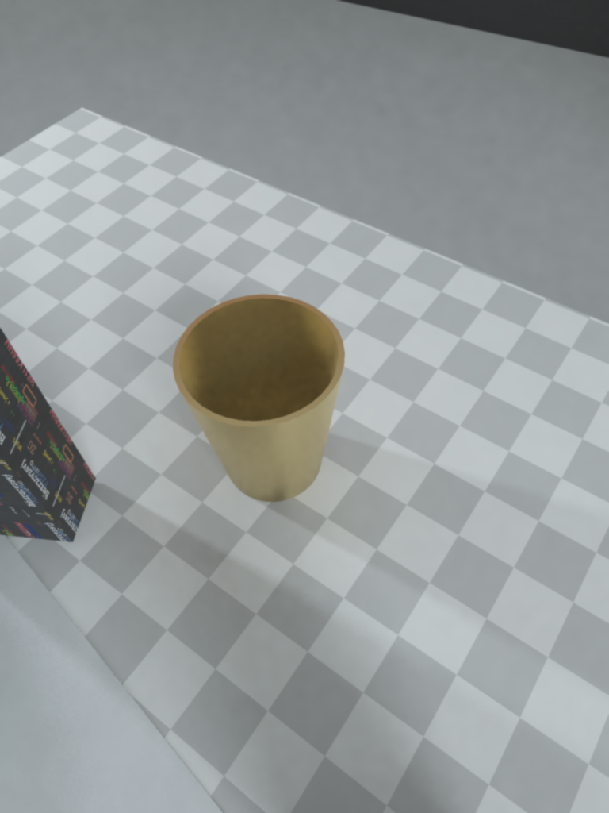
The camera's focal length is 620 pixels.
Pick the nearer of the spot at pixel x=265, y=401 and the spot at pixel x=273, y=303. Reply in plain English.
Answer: The spot at pixel x=273, y=303 is closest.
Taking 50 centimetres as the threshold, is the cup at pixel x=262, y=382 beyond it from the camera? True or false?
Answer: False
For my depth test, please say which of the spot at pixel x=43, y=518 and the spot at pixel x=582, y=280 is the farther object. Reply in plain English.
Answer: My answer is the spot at pixel x=582, y=280.
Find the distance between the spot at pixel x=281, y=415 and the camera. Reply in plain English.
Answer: About 38.5 centimetres from the camera.
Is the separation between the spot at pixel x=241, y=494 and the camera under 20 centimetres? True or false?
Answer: False
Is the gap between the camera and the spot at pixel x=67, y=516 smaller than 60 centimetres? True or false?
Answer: True
